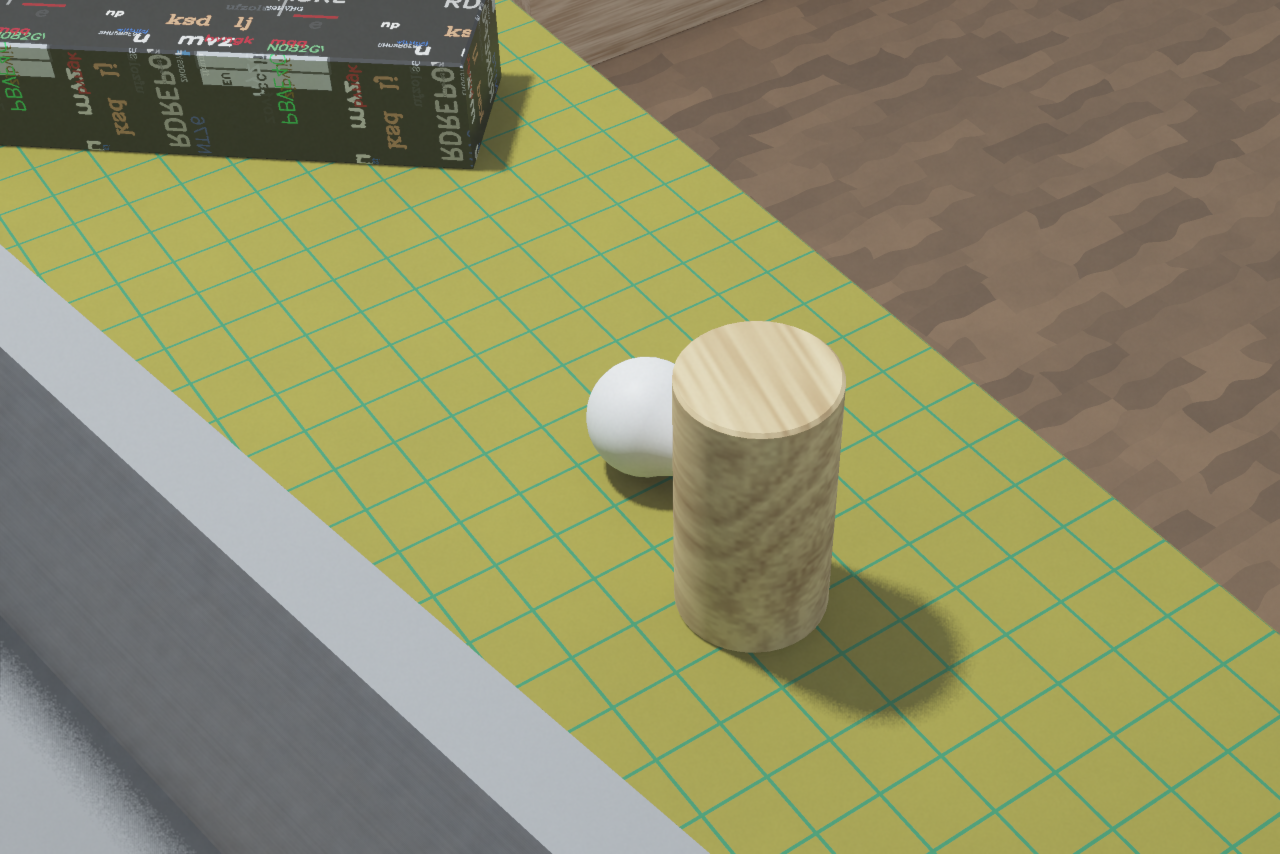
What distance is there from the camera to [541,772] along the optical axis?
212mm

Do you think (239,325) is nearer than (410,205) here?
Yes

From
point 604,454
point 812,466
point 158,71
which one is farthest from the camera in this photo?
point 158,71

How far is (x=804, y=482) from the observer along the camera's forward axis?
342 millimetres

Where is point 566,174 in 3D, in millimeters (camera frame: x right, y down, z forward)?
(-21, -72, 501)

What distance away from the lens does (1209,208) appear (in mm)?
1840

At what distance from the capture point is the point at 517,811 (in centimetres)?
20.8

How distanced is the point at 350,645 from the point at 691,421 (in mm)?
124

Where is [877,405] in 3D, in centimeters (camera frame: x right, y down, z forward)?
(5.8, -0.5, 43.0)

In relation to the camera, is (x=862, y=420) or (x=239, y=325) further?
(x=239, y=325)

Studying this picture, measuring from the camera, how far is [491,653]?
37.8cm

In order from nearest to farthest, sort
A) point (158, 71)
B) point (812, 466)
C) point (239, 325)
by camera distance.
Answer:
point (812, 466)
point (239, 325)
point (158, 71)

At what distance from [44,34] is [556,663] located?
0.249 metres

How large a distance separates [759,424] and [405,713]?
0.130m

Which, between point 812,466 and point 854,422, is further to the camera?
point 854,422

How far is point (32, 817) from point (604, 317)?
7.38 inches

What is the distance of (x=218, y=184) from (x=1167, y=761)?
0.989 feet

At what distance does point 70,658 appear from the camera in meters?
0.352

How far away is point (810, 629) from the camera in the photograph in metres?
0.378

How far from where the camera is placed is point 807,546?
35.7 cm

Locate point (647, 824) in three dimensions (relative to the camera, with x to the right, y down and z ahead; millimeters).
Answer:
(1, 46, 206)

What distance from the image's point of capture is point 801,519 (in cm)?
35.0

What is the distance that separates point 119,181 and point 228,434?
0.115 meters
